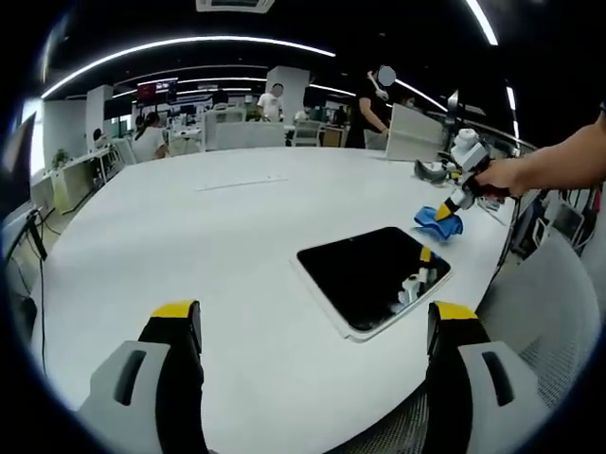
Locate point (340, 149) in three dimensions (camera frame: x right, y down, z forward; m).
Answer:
(0.205, -0.505, 1.320)

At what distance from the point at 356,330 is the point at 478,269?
11.80 inches

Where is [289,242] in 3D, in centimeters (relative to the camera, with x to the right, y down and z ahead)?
(-3.5, 3.3, 32.8)

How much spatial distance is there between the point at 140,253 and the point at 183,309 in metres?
0.282

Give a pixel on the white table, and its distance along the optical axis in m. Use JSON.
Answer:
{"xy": [188, 236], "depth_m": 0.310}

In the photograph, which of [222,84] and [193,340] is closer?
[193,340]

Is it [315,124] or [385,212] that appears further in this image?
[315,124]

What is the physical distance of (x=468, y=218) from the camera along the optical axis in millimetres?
511

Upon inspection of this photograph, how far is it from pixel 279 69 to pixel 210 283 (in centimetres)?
554.5

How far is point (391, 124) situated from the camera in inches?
40.34

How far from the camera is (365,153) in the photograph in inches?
51.41

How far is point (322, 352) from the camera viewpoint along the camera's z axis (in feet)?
0.549

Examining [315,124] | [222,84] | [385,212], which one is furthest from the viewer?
[222,84]

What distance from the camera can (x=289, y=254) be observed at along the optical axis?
0.982ft

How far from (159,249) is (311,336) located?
0.924 ft

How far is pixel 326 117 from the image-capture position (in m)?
3.821

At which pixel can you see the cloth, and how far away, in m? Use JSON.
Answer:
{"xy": [439, 225], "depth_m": 0.355}

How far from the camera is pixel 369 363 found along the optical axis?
6.11 inches

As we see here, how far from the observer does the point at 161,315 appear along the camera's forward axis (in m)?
0.072

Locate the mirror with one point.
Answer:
[372, 274]
